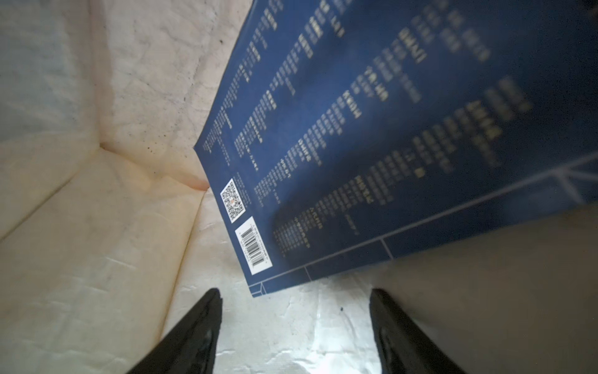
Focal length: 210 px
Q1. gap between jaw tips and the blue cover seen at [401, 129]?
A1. 80 millimeters

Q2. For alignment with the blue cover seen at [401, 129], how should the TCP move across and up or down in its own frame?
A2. 34 millimeters right, 72 millimeters up

